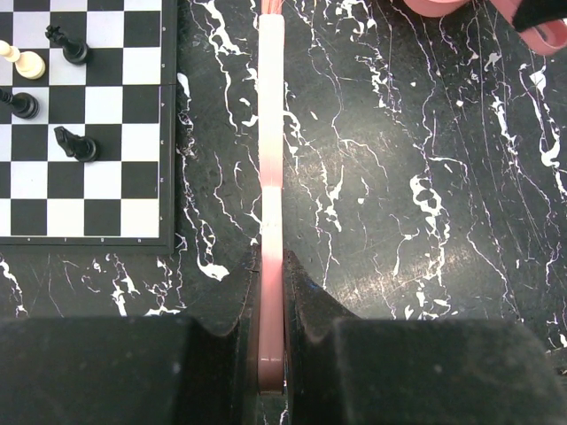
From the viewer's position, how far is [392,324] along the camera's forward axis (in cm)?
3.4

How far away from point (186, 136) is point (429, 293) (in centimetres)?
28.3

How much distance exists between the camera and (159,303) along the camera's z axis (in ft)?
1.121

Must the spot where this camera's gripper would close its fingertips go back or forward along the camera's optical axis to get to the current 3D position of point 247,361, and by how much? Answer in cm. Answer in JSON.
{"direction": "back", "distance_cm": 6.8}

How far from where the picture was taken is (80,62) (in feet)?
1.053

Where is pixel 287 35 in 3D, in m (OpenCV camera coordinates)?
(0.010, -0.178, 0.342)

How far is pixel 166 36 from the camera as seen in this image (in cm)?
32.5

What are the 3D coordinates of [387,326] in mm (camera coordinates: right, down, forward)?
(11, 11, 34)

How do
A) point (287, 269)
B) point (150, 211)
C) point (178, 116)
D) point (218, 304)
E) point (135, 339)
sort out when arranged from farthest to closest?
point (178, 116)
point (150, 211)
point (287, 269)
point (218, 304)
point (135, 339)

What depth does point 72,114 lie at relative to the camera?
32.5cm

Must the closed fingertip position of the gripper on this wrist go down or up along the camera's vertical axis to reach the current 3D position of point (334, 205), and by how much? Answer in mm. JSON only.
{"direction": "up", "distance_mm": 27}

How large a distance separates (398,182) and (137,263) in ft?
0.879

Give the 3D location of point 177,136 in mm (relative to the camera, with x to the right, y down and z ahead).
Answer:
(-99, -78, 344)

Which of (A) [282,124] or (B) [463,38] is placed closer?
(A) [282,124]

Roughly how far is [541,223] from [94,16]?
0.474 meters

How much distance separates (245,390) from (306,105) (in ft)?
0.991

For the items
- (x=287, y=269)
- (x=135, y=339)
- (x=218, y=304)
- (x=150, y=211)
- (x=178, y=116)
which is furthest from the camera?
(x=178, y=116)

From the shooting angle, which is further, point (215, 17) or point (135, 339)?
point (215, 17)

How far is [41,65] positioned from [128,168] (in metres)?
0.127

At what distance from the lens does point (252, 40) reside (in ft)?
1.127

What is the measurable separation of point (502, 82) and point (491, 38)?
0.149ft

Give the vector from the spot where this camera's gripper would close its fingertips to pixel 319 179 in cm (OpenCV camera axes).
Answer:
(4.3, -5.3, 19.0)

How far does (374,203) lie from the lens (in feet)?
1.108

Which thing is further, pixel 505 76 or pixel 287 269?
pixel 505 76

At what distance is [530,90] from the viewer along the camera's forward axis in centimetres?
33.5

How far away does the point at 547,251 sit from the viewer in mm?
333

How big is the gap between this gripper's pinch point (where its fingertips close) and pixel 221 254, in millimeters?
200
